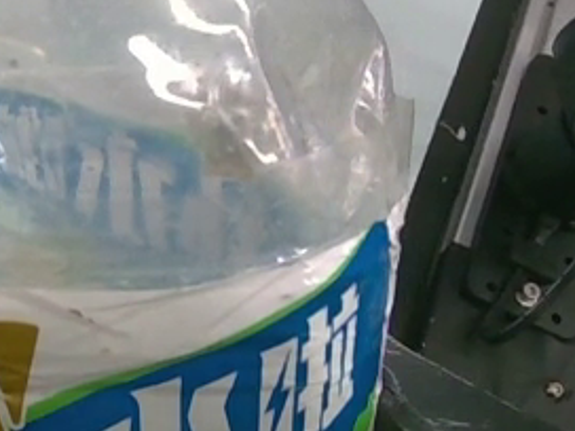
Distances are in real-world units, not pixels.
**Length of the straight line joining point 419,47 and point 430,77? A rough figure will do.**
26 millimeters.

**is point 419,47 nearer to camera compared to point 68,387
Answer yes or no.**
No.

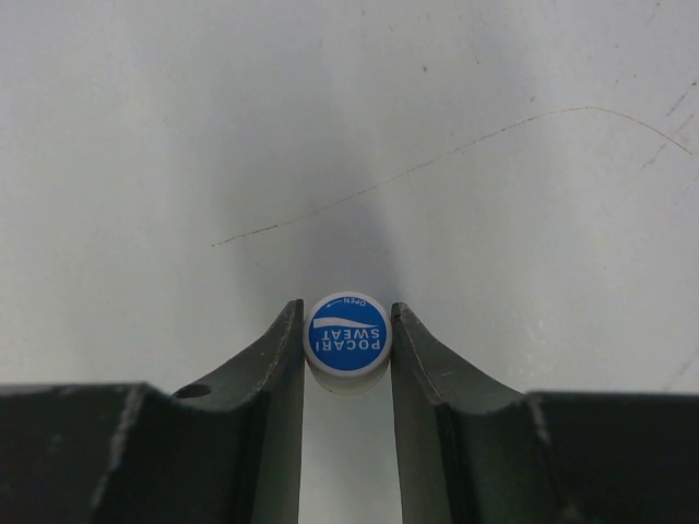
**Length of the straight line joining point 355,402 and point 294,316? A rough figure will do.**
50 millimeters.

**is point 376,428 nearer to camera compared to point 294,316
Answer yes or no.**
No.

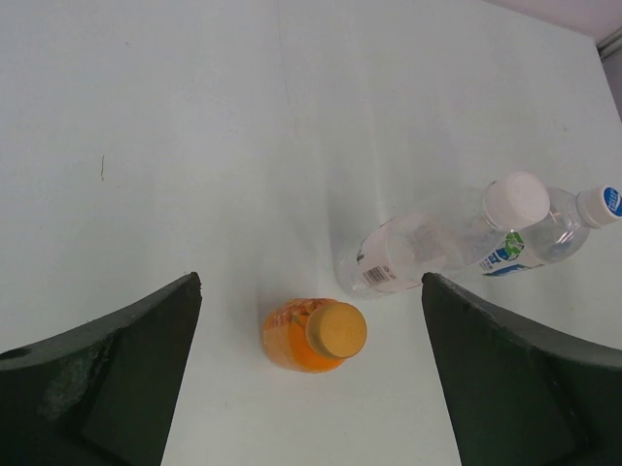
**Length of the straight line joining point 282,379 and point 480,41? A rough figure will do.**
622 millimeters.

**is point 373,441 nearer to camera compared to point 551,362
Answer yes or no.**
No.

